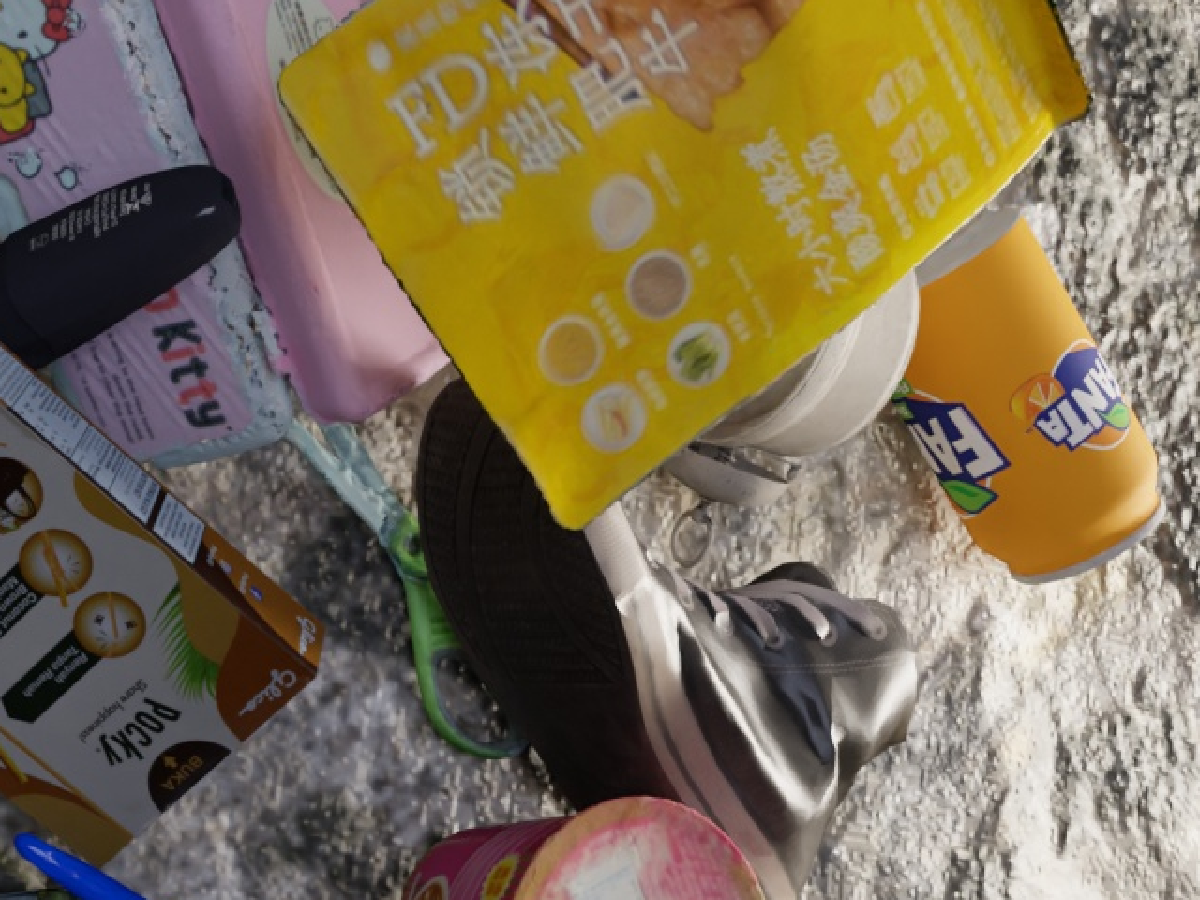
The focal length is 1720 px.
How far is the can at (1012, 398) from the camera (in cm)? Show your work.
Endpoints: (938, 276), (1103, 563)
Actual size ≈ 13.5 cm
Size in pixels = √((1103 − 938)² + (563 − 276)²) = 331 px
Depth = focal length × actual size ÷ size in pixels = 1720 × 13.5 ÷ 331 = 70.2 cm
